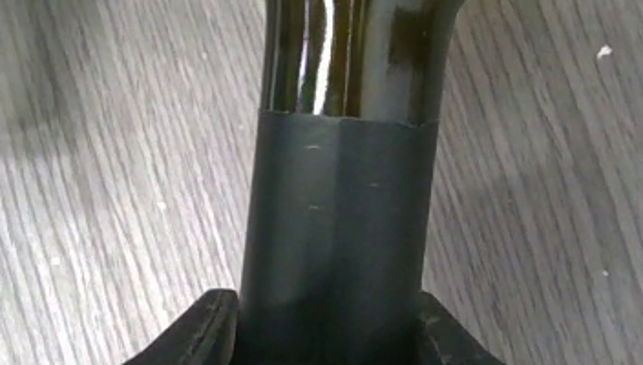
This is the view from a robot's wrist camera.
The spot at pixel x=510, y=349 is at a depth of 0.176 m.
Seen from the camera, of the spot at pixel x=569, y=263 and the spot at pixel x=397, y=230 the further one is the spot at pixel x=569, y=263.
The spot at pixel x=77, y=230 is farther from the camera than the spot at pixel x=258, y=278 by 0.078 m.
